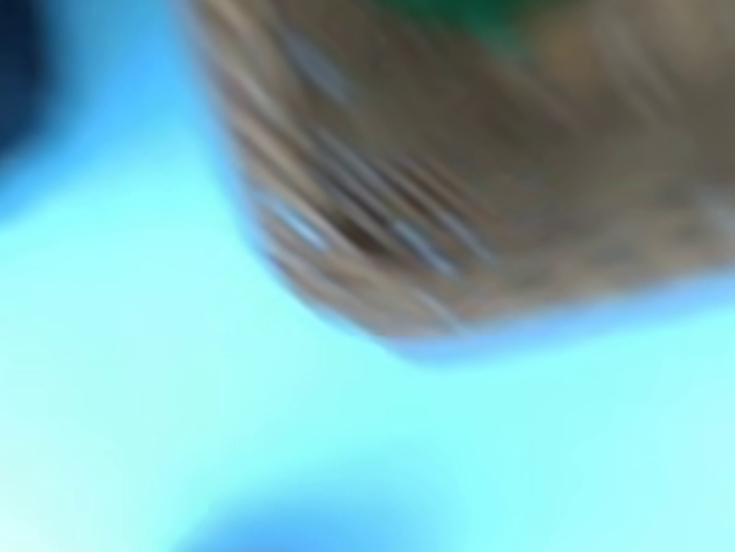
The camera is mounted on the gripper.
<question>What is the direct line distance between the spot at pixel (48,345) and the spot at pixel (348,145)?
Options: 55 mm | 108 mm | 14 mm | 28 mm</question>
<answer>108 mm</answer>
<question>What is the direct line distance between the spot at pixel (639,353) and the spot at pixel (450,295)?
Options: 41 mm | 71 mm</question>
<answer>71 mm</answer>
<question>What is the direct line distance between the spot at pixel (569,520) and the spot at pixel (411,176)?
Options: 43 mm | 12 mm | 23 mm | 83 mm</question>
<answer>83 mm</answer>
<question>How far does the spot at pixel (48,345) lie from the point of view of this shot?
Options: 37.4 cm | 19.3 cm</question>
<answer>37.4 cm</answer>
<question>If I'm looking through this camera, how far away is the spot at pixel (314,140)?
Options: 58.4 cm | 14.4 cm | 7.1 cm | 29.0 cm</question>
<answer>29.0 cm</answer>
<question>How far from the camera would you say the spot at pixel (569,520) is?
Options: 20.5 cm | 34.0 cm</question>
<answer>34.0 cm</answer>
